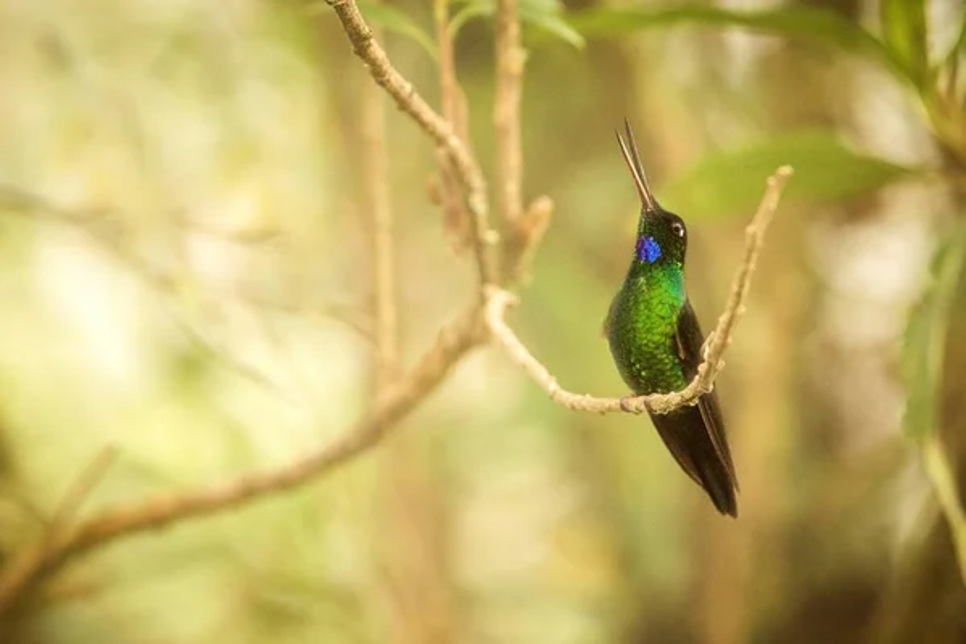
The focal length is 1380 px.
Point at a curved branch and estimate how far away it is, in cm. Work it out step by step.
Location: (712, 343)
Opposite edges: (541, 385), (789, 176)
Span in pixels = sqrt((789 - 541)^2 + (385 - 176)^2) = 324 px
Physical span ≈ 9.1 cm
Depth = focal length * physical span / span in pixels = 1380 * 9.1 / 324 = 38.8 cm
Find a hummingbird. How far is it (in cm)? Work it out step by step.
Location: (668, 343)
Opposite edges: (617, 134), (720, 511)
Span in pixels = sqrt((720 - 617)^2 + (511 - 134)^2) = 391 px
Physical span ≈ 12.6 cm
Depth = focal length * physical span / span in pixels = 1380 * 12.6 / 391 = 44.5 cm
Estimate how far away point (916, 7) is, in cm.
64.6
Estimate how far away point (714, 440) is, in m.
0.430
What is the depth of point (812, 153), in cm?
65.5
